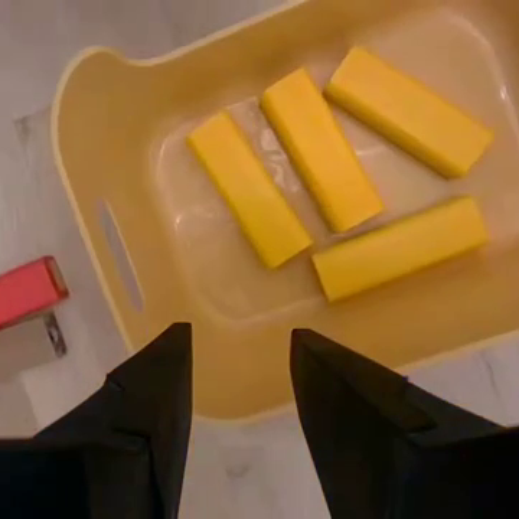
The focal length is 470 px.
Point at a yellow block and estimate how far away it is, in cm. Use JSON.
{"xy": [385, 98], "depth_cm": 20.8}
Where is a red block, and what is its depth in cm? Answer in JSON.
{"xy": [26, 290], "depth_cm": 24.2}
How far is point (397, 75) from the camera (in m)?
0.206
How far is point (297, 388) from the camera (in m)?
0.100
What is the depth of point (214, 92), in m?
0.222
